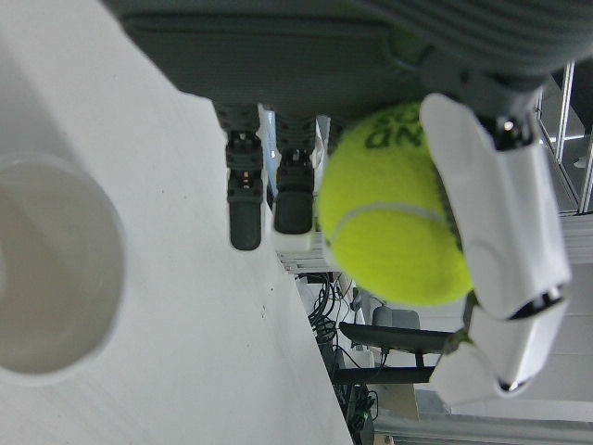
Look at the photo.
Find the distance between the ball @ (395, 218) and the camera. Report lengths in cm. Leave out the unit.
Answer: 10.2
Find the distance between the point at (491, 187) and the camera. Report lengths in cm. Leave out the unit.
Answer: 7.6
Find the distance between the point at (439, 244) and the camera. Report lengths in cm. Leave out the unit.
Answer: 10.0
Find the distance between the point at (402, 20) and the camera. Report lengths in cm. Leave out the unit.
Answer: 6.4
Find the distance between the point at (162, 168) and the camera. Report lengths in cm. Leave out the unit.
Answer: 40.9
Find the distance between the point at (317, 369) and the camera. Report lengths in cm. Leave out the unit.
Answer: 85.9
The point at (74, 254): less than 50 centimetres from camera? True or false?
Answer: true
